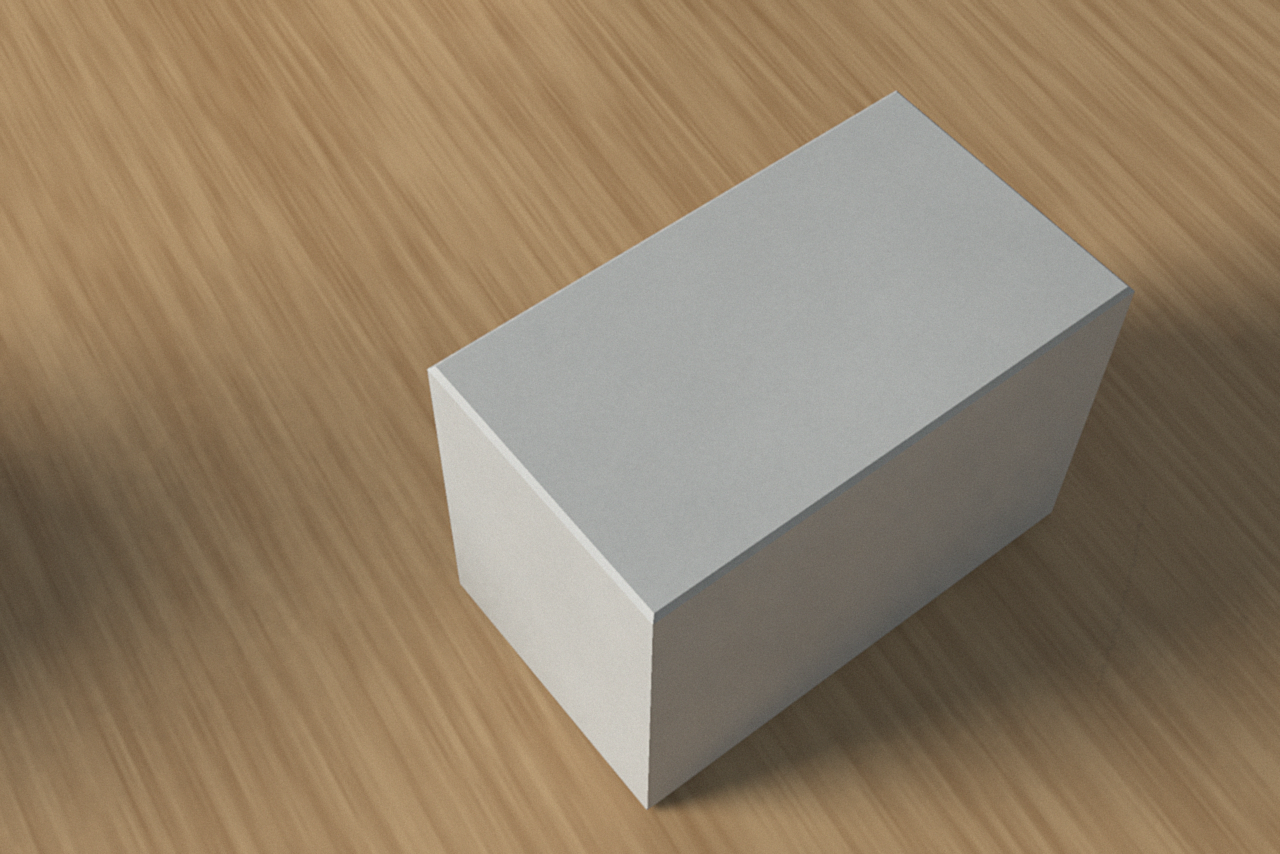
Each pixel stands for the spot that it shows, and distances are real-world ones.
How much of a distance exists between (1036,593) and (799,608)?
56mm

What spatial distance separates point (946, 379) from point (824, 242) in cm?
2.7

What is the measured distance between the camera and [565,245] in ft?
1.041

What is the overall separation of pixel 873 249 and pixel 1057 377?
3.1cm

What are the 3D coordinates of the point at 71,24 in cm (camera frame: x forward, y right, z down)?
(34.8, -11.0, -7.8)

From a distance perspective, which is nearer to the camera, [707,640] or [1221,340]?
[707,640]

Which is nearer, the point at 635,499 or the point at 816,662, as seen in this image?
the point at 635,499

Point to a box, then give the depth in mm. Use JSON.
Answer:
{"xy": [769, 435], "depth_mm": 225}

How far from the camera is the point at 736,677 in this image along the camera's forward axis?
242 mm

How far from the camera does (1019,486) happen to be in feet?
0.871

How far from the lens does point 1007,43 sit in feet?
1.138

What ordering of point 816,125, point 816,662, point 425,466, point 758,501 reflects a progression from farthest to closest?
1. point 816,125
2. point 425,466
3. point 816,662
4. point 758,501

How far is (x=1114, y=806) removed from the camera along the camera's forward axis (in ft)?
0.848

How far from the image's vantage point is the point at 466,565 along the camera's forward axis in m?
0.268

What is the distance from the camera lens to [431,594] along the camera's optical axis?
277 mm

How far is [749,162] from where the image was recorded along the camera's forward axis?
329mm

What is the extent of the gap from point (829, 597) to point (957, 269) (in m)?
0.048

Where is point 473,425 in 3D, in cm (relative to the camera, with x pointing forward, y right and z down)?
(22.7, -2.1, 0.0)
